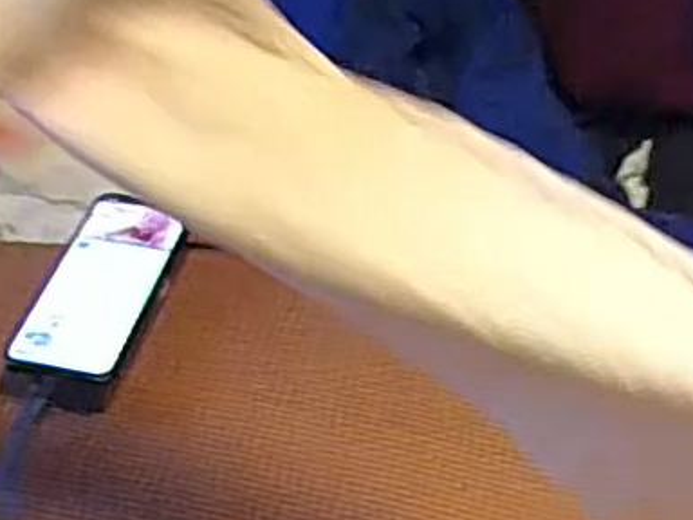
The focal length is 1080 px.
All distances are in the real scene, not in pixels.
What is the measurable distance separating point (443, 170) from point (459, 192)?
1.0cm

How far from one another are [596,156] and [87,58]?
1.664 ft

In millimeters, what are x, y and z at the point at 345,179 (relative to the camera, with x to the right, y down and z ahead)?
(0, -28, 376)

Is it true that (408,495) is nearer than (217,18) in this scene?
No

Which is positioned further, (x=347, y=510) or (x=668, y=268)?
(x=347, y=510)

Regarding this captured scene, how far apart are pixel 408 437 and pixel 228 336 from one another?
0.142 meters

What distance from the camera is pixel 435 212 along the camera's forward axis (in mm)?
368

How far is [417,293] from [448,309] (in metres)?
0.011

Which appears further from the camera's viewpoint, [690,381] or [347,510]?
[347,510]

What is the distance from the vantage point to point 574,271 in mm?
357

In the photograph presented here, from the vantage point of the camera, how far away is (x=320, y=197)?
0.373 meters

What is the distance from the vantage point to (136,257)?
2.563ft

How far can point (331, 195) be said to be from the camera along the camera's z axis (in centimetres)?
37.4

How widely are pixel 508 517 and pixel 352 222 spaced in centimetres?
34.6

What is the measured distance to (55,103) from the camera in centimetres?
36.1

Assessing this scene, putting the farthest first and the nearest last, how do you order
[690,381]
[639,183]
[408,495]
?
1. [639,183]
2. [408,495]
3. [690,381]

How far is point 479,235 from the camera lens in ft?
1.191

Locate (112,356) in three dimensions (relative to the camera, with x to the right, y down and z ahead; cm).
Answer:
(-15.6, 6.4, 72.8)

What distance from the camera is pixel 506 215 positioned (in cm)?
36.6

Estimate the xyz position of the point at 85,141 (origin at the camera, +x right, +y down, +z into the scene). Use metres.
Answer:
(-0.088, -0.040, 0.367)

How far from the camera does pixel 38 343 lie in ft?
2.379

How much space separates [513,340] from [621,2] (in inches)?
21.27

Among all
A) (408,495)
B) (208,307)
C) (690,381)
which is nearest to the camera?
(690,381)
